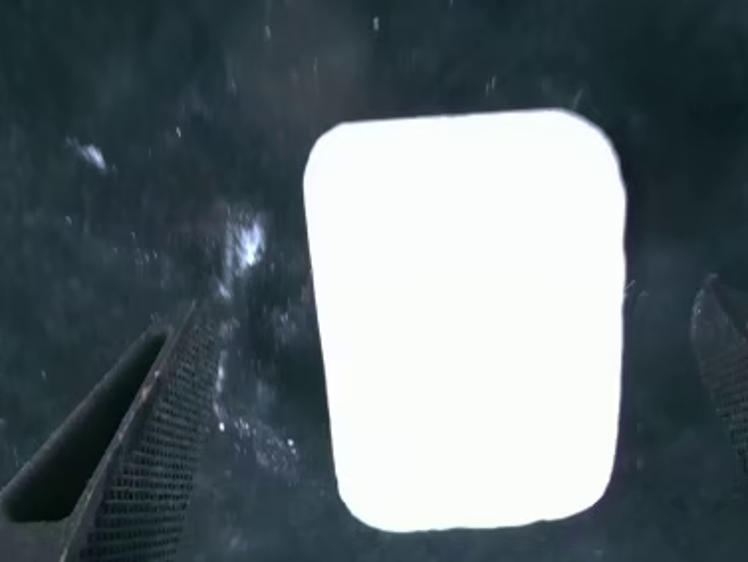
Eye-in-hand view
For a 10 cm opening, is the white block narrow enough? Yes.
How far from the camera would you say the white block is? Close to 11.5 cm.
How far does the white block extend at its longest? Roughly 8.4 cm at its longest.
